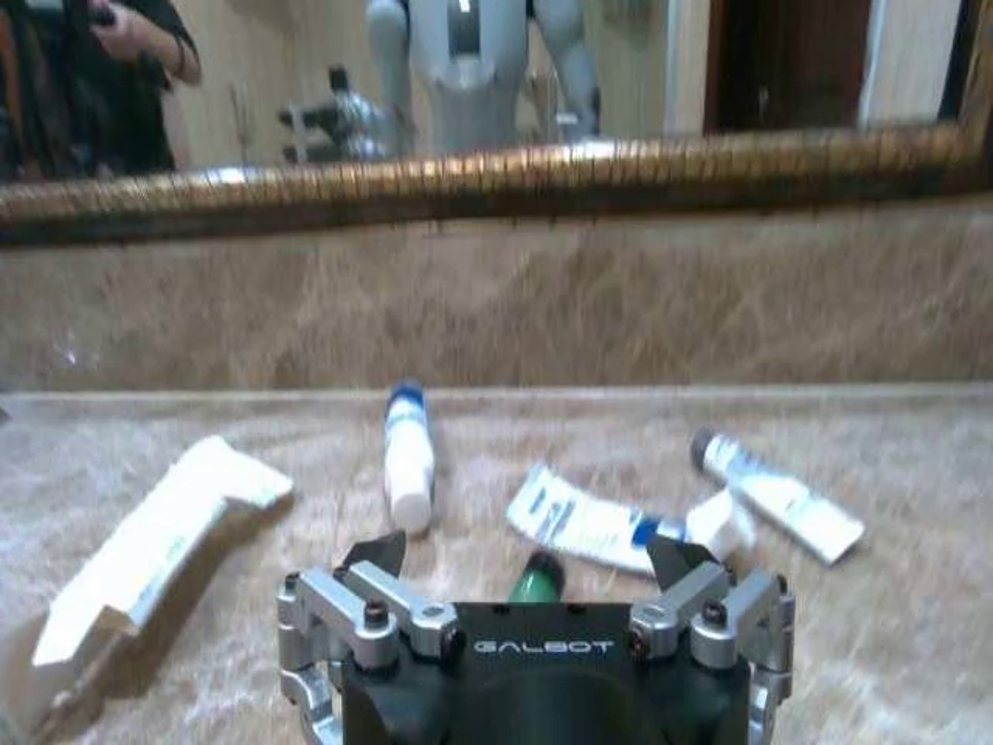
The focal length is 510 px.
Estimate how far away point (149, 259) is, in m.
0.536
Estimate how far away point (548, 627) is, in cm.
12.9
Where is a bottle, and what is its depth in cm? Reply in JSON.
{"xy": [408, 460], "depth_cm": 35.9}
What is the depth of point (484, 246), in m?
0.486
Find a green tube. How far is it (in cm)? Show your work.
Pixel: (537, 579)
Edges: (521, 572), (562, 594)
Size in the image = √((562 - 521)² + (594 - 572)²) = 47 px
Actual size ≈ 2.4 cm
Distance from the camera = focal length · actual size / size in the image = 510 · 2.4 / 47 = 26.0 cm
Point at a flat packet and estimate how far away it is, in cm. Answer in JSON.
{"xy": [148, 544], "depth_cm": 27.8}
